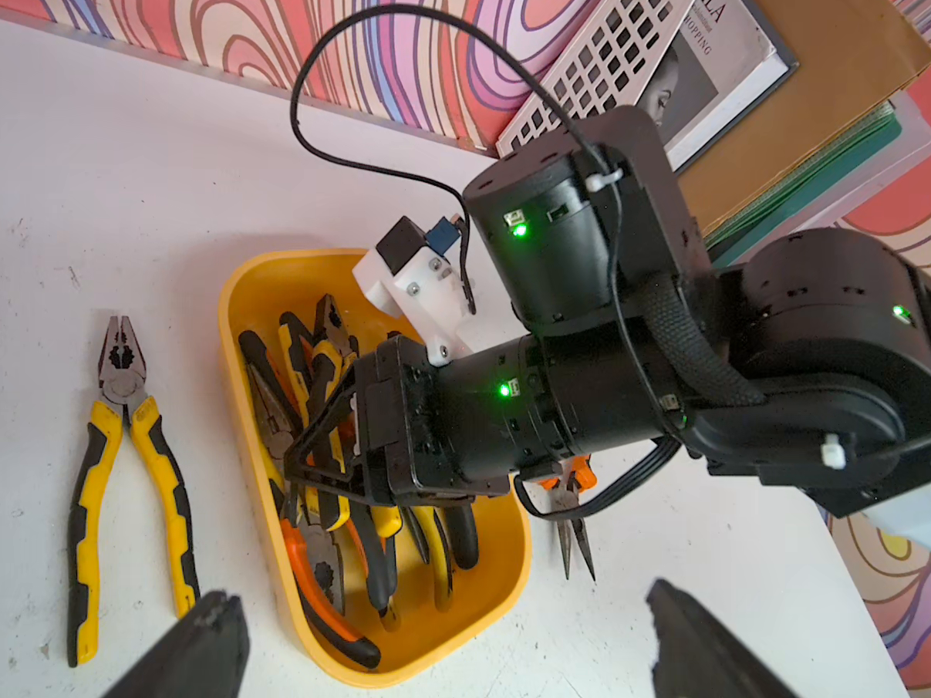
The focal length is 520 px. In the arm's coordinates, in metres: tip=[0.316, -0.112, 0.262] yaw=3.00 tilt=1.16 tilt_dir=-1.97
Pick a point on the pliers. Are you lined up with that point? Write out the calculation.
Pliers: at (123, 404)
Going straight down, the gripper lands at: (203, 688)
Error right in the image ≈ -0.080 m
Error up in the image ≈ 0.126 m
Image right, in the arm's axes = (cos(yaw), sin(yaw)) = (cos(3.00), sin(3.00)) = (-0.990, 0.141)
Image up, in the arm's axes = (-sin(yaw), cos(yaw)) = (-0.141, -0.990)
Move = error right × image right + error up × image up = -0.080 × (-0.990, 0.141) + 0.126 × (-0.141, -0.990) = (0.061, -0.136) m
Target = tip + move = (0.316, -0.112) + (0.061, -0.136) = (0.377, -0.248) m
Length of the move = √(0.061² + (-0.136)²) = 0.149 m
Lined up (within 0.02 m)? 0.149 ≥ 0.02, so no
